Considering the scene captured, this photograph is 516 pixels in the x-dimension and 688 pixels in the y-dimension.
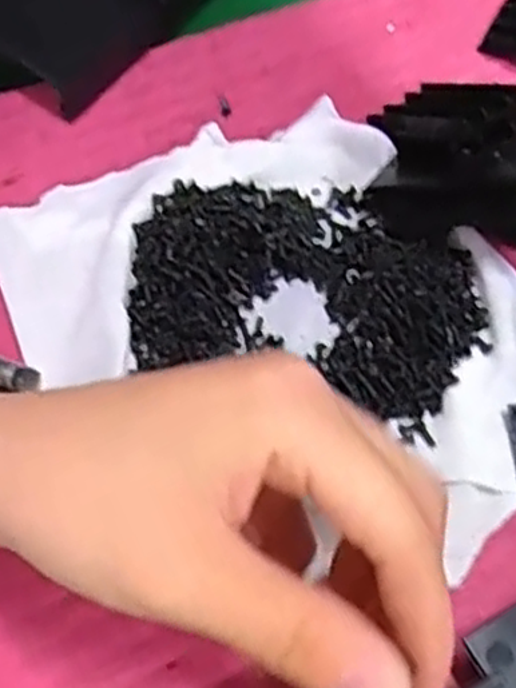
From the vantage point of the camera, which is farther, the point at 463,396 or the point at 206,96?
the point at 206,96

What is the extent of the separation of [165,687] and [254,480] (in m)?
0.085

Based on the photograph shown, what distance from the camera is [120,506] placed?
0.200 metres

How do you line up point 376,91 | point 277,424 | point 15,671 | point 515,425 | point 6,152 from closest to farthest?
1. point 277,424
2. point 15,671
3. point 515,425
4. point 6,152
5. point 376,91

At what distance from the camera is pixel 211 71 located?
357 millimetres

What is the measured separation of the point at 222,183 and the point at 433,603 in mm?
176

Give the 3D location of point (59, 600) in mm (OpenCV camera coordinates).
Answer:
(-58, 74, 264)

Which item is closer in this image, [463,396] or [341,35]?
[463,396]

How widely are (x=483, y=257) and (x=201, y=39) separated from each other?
0.148m

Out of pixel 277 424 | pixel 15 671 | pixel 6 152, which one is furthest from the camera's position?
pixel 6 152

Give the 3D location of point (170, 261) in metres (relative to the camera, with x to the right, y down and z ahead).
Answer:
(-0.029, -0.028, 0.302)

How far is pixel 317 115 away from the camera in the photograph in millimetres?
333

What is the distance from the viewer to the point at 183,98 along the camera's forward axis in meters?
0.350

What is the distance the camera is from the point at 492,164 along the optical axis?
303mm

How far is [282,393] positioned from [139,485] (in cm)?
3.8

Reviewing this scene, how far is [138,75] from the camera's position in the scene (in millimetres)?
352

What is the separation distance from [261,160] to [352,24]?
87mm

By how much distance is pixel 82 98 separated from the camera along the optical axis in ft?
1.143

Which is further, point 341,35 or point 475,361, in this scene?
point 341,35

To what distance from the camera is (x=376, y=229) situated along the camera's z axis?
32.1 centimetres

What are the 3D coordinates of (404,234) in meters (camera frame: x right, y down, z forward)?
(0.052, -0.039, 0.317)

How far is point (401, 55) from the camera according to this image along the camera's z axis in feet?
1.225

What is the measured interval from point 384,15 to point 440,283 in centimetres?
13.7
